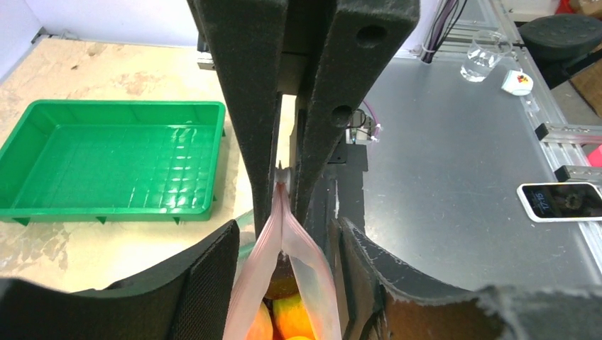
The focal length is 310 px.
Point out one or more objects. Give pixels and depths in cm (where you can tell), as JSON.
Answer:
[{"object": "pinkish zipper", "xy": [261, 263], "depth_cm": 13.5}, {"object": "phone", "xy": [561, 200], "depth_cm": 56.9}, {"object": "glass", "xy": [483, 60]}]

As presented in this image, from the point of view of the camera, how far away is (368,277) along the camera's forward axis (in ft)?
0.259

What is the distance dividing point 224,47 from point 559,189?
28.31 inches

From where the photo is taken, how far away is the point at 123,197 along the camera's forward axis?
1.787 ft

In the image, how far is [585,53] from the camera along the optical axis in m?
1.057

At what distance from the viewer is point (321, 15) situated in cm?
8.2

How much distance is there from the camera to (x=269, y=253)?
13.6cm

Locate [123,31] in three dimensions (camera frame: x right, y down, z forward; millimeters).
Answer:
(-495, -384, 820)

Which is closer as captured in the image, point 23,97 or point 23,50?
point 23,97

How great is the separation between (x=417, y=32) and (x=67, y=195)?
0.851 m

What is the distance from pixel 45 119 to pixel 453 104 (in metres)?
0.874

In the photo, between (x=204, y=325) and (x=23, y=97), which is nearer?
(x=204, y=325)

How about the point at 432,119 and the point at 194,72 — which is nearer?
the point at 432,119

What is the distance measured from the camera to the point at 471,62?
2.450 ft

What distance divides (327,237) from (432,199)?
8.48 inches

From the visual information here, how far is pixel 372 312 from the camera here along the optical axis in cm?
7.0

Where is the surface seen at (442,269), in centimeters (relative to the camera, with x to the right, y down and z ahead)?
(22.5, 16.0, 49.8)

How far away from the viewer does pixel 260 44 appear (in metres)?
0.079
